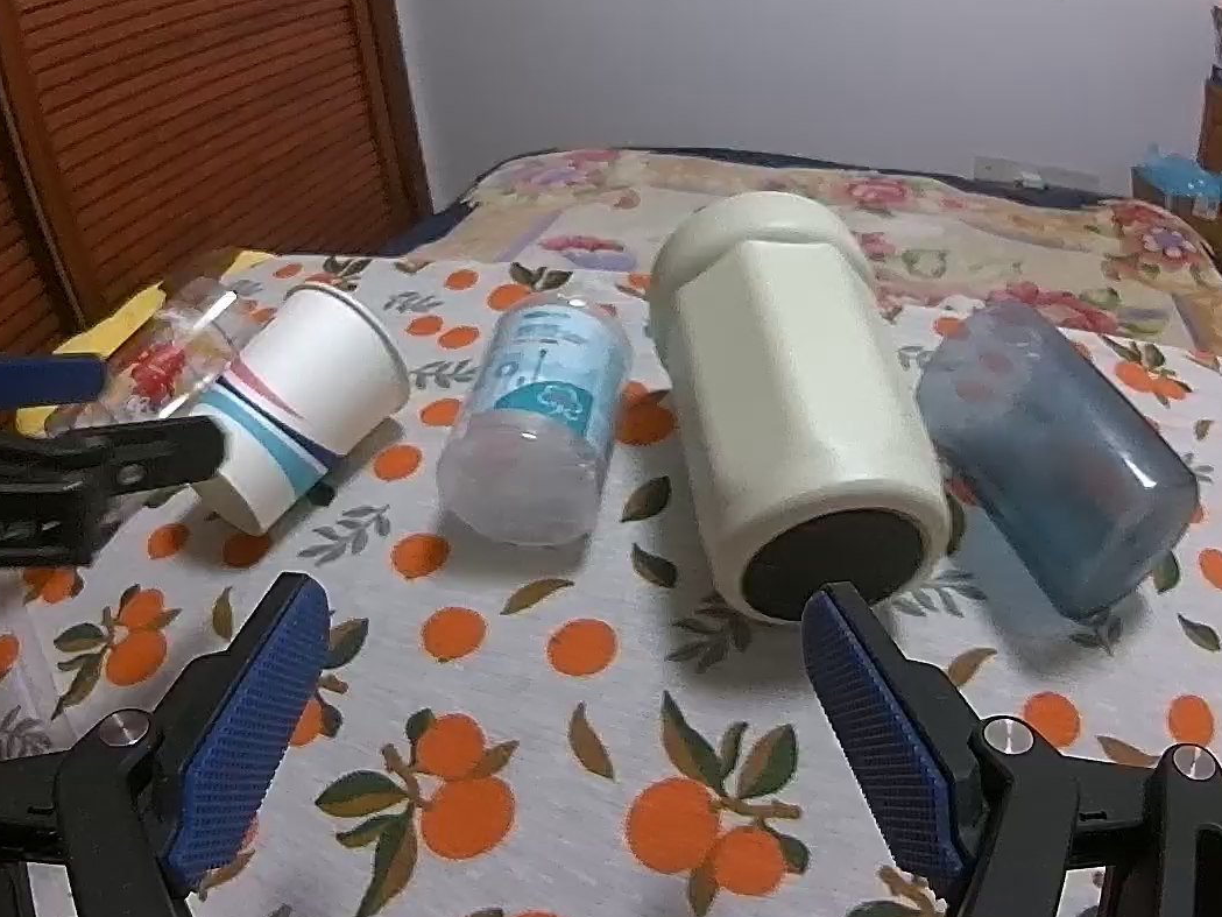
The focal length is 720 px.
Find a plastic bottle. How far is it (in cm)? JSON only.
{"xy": [529, 446], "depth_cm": 21.7}
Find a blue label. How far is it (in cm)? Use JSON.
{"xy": [556, 362], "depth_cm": 23.9}
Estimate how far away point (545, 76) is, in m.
2.092
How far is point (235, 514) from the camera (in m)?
0.243
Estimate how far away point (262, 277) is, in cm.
45.6
